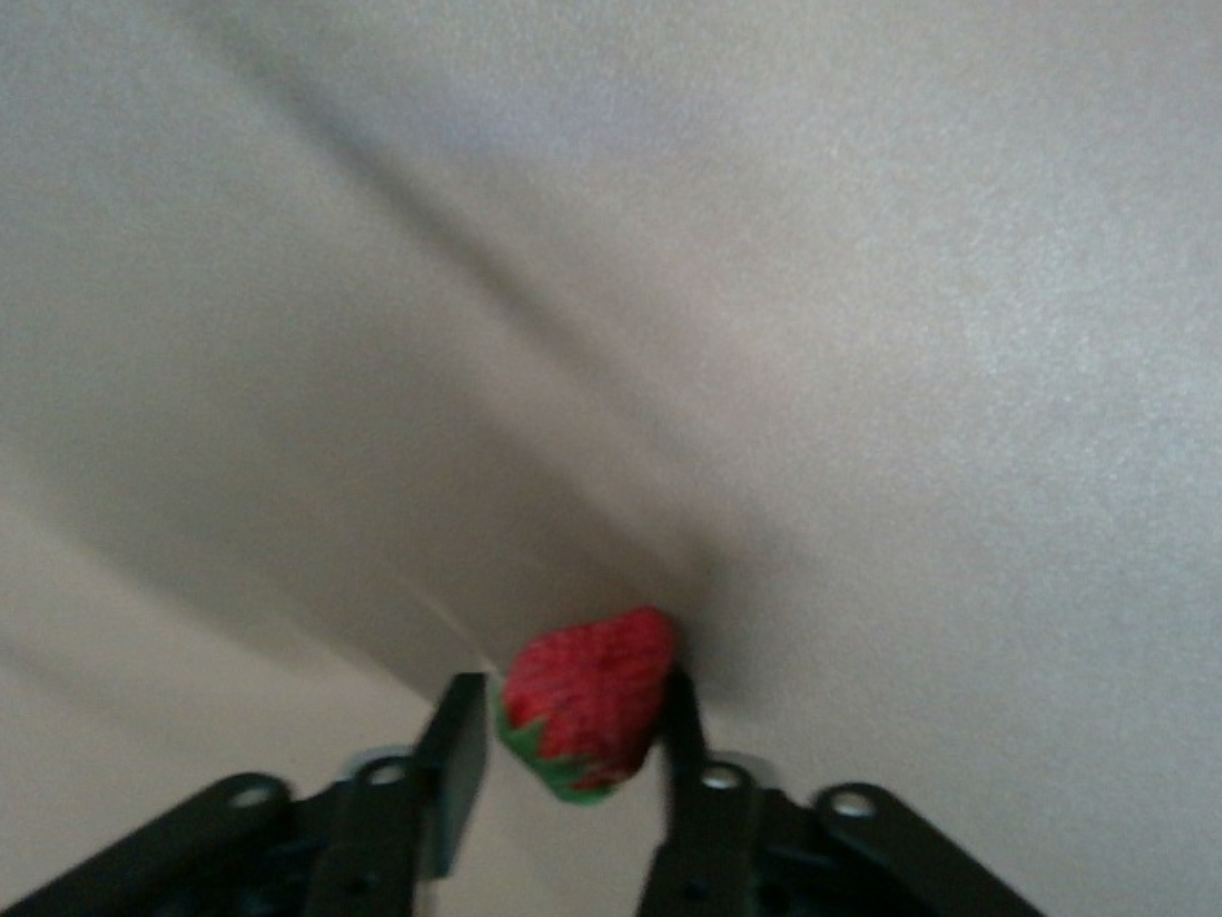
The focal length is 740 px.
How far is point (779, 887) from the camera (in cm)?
10.6
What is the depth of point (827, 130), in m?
0.114
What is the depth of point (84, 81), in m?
0.127
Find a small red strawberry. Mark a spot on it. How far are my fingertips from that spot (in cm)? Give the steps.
Where the fingertips would meet: at (570, 746), depth ≈ 16.4 cm
Small red strawberry: at (590, 688), depth ≈ 13.2 cm
Forward = object depth − fingertip depth = 13.2 − 16.4 = -3.2 cm
Right of the fingertips ≈ 0.6 cm
Down from the fingertips ≈ -2.3 cm
Total distance = √(forward² + right² + down²) = √((-3.2)² + 0.6² + (-2.3)²) = 4.0 cm
